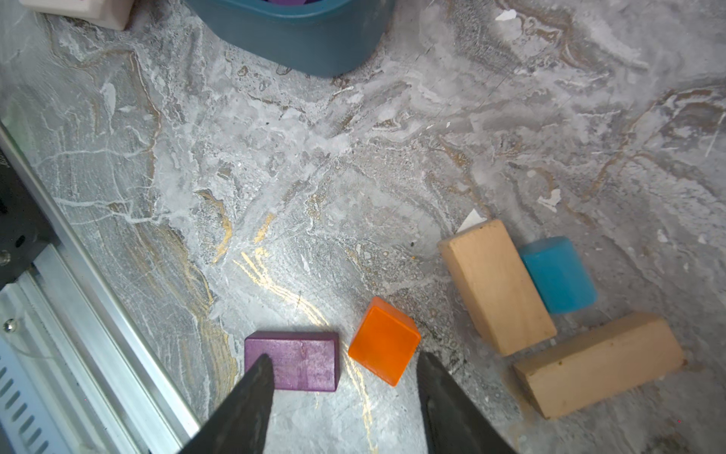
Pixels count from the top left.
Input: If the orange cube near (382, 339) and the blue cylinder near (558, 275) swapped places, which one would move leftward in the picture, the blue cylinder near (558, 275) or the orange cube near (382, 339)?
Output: The blue cylinder
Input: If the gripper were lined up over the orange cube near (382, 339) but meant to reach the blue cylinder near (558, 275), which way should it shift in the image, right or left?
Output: Right
